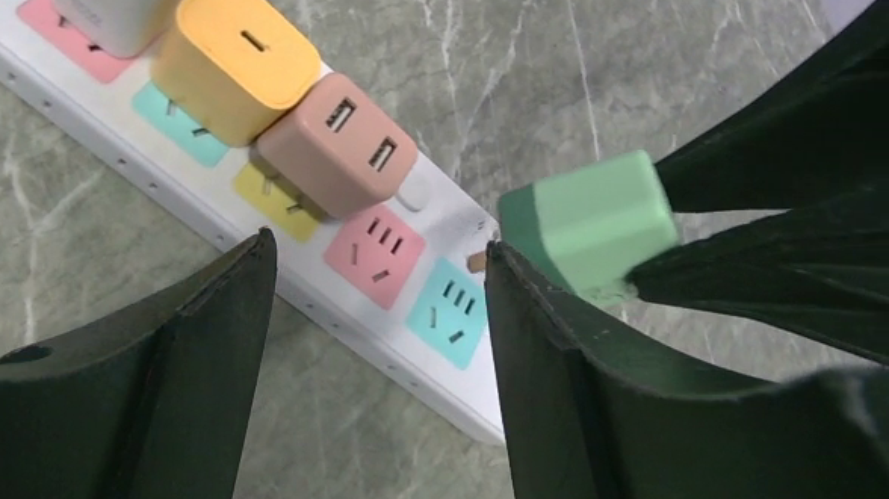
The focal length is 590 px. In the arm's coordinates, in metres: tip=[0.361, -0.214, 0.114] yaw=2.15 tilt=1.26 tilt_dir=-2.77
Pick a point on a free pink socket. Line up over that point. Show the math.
Free pink socket: at (377, 251)
Where the gripper would land: (255, 293)
Gap right in the image ~ 0.037 m
Gap up in the image ~ 0.015 m
Image right, in the arm's axes = (cos(yaw), sin(yaw)) = (cos(2.15), sin(2.15)) = (-0.547, 0.837)
Image up, in the arm's axes = (-sin(yaw), cos(yaw)) = (-0.837, -0.547)
Move = gap right * image right + gap up * image up = 0.037 * (-0.547, 0.837) + 0.015 * (-0.837, -0.547) = (-0.033, 0.023) m
New position = tip + move = (0.361, -0.214) + (-0.033, 0.023) = (0.328, -0.191) m
Length of the move = sqrt((-0.033)**2 + 0.023**2) = 0.040 m
Lined up before moving (within 0.02 m)? 0.040 >= 0.02, so no
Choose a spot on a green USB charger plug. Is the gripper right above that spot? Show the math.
Green USB charger plug: at (588, 223)
Where the gripper would land: (255, 293)
Gap right in the image ~ 0.047 m
Gap up in the image ~ 0.008 m
Image right, in the arm's axes = (cos(yaw), sin(yaw)) = (cos(2.15), sin(2.15)) = (-0.547, 0.837)
Image up, in the arm's axes = (-sin(yaw), cos(yaw)) = (-0.837, -0.547)
Move = gap right * image right + gap up * image up = 0.047 * (-0.547, 0.837) + 0.008 * (-0.837, -0.547) = (-0.032, 0.035) m
New position = tip + move = (0.361, -0.214) + (-0.032, 0.035) = (0.329, -0.179) m
Length of the move = sqrt((-0.032)**2 + 0.035**2) = 0.047 m
Lined up (within 0.02 m)? 0.047 >= 0.02, so no
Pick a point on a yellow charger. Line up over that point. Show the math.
Yellow charger: at (235, 64)
Where the gripper would land: (255, 293)
Gap right in the image ~ -0.035 m
Gap up in the image ~ 0.054 m
Image right, in the arm's axes = (cos(yaw), sin(yaw)) = (cos(2.15), sin(2.15)) = (-0.547, 0.837)
Image up, in the arm's axes = (-sin(yaw), cos(yaw)) = (-0.837, -0.547)
Move = gap right * image right + gap up * image up = -0.035 * (-0.547, 0.837) + 0.054 * (-0.837, -0.547) = (-0.026, -0.059) m
New position = tip + move = (0.361, -0.214) + (-0.026, -0.059) = (0.335, -0.273) m
Length of the move = sqrt((-0.026)**2 + (-0.059)**2) = 0.064 m
Lined up before moving (within 0.02 m)? 0.064 >= 0.02, so no
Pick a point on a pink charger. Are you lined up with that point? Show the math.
Pink charger: at (336, 145)
Where the gripper would land: (255, 293)
Gap right in the image ~ -0.003 m
Gap up in the image ~ 0.034 m
Image right, in the arm's axes = (cos(yaw), sin(yaw)) = (cos(2.15), sin(2.15)) = (-0.547, 0.837)
Image up, in the arm's axes = (-sin(yaw), cos(yaw)) = (-0.837, -0.547)
Move = gap right * image right + gap up * image up = -0.003 * (-0.547, 0.837) + 0.034 * (-0.837, -0.547) = (-0.027, -0.021) m
New position = tip + move = (0.361, -0.214) + (-0.027, -0.021) = (0.334, -0.235) m
Length of the move = sqrt((-0.027)**2 + (-0.021)**2) = 0.034 m
Lined up (within 0.02 m)? 0.034 >= 0.02, so no
